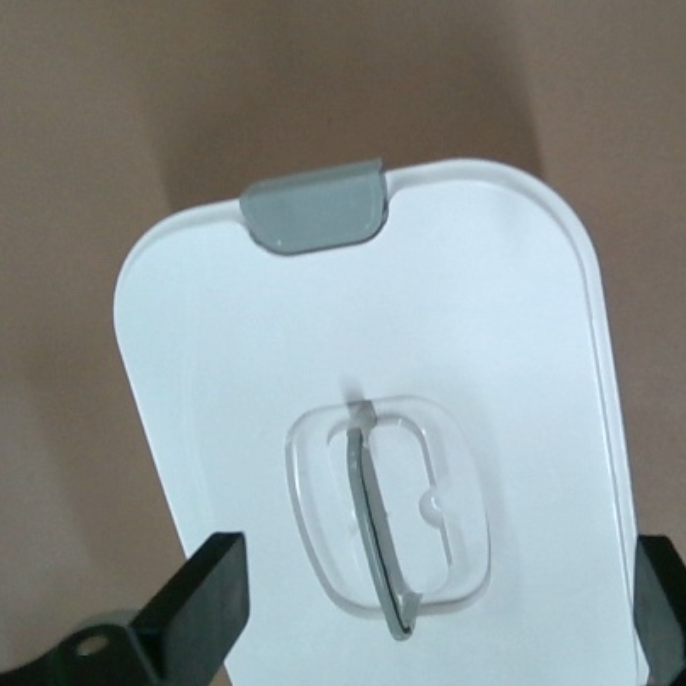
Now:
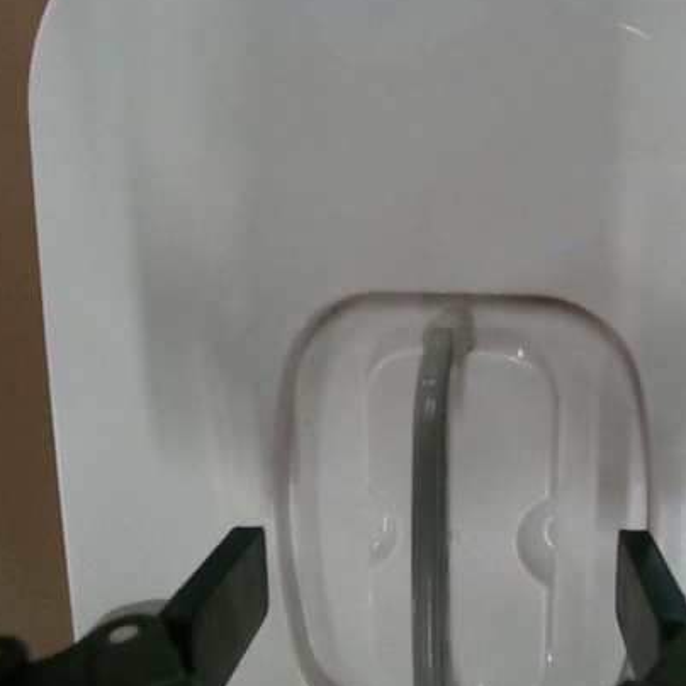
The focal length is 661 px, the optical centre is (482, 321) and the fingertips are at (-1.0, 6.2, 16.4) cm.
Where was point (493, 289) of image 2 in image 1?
[379, 396]
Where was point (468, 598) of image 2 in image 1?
[401, 542]
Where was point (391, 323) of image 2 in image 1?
[334, 419]
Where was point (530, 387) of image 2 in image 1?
[408, 437]
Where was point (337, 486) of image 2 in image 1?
[324, 500]
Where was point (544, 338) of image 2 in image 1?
[411, 411]
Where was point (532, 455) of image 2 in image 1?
[417, 468]
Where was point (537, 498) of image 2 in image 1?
[425, 488]
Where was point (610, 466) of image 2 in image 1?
[457, 466]
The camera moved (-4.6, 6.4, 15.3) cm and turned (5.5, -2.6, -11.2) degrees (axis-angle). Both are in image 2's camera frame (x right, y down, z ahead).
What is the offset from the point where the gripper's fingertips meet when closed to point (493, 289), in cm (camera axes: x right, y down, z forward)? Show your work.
Same point in image 1: (379, 396)
Lens distortion: small
With the camera's turn undone = (379, 396) rotated by (-5.5, 2.6, 11.2) degrees = (389, 441)
Disparity in y = 441 - 289 = 152 px
Pixels from centre = 441 - 321 = 120 px
Depth = (focal length * move down - pixels from centre * move ahead) / disparity = (661 * 6.4 - 120 * 15.3) / 152 = (4230.4 - 1836) / 152 = 2394.4 / 152 = 15.8 cm
Right of the camera = (x - centre x) * depth / focal length = (493 - 482) * 15.8 / 661 = 0.3 cm
Down from the camera = (y - centre y) * depth / focal length = (289 - 321) * 15.8 / 661 = -0.8 cm
Offset = (right, down, depth) - fingertips = (0.3, -0.8, 15.8) - (-1.0, 6.2, 16.4) = (1.3, -7.0, -0.6) cm
Would closing now pinch that exact spot? no
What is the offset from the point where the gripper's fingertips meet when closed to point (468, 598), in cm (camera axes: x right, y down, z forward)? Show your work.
Same point in image 1: (401, 542)
Lens distortion: small
With the camera's turn undone = (401, 542) rotated by (-5.5, 2.6, 11.2) degrees = (380, 595)
Disparity in x = 380 - 468 = -88 px
Pixels from centre = 380 - 482 = -102 px
Depth = (focal length * move right - pixels from centre * move ahead) / disparity = (661 * (-4.6) - (-102) * 15.3) / (-88) = (-3040.6 - (-1560.6)) / (-88) = -1480 / (-88) = 16.8 cm
Right of the camera = (x - centre x) * depth / focal length = (468 - 482) * 16.8 / 661 = -0.4 cm
Down from the camera = (y - centre y) * depth / focal length = (598 - 321) * 16.8 / 661 = 7.0 cm
Offset = (right, down, depth) - fingertips = (-0.4, 7.0, 16.8) - (-1.0, 6.2, 16.4) = (0.6, 0.8, 0.4) cm
Would closing now pinch that exact spot? yes
